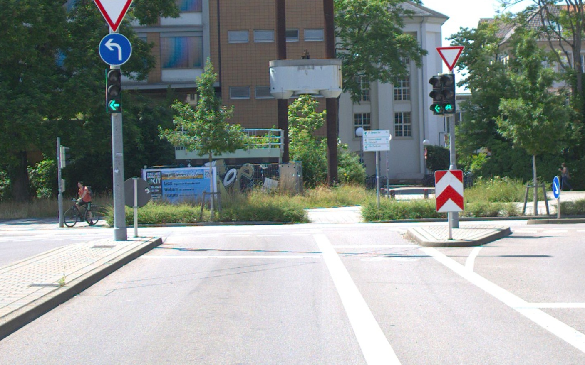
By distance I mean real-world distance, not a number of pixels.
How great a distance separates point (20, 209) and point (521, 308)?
50913mm

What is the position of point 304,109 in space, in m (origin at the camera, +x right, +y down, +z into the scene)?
(0.70, -4.05, 79.94)

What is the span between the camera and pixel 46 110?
63606 millimetres

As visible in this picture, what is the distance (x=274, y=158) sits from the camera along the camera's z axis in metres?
64.4

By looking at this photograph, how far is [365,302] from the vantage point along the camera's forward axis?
15.9 m

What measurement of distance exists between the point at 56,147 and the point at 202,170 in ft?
23.1

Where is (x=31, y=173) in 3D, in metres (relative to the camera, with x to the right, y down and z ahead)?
(-12.67, -0.42, 69.35)

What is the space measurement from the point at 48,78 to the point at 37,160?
230 inches

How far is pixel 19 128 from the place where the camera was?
63.6m

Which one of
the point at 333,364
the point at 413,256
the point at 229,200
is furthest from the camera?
the point at 229,200

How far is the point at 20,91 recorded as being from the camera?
6403 cm

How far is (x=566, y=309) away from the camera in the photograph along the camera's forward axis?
49.7ft

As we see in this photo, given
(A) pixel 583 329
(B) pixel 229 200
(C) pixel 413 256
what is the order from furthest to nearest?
(B) pixel 229 200 > (C) pixel 413 256 > (A) pixel 583 329

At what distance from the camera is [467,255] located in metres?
23.6

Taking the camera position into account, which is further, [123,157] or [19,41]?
[123,157]

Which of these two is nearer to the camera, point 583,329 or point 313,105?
point 583,329

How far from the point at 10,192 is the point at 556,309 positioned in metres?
56.5

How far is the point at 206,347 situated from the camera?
1192 cm

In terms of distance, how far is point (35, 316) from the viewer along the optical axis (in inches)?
526

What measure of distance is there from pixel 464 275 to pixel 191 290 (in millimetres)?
4362

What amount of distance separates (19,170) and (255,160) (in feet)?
58.1

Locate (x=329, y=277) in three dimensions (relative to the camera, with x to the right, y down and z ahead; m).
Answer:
(0.51, 1.28, 19.41)

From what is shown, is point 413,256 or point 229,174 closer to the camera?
point 413,256
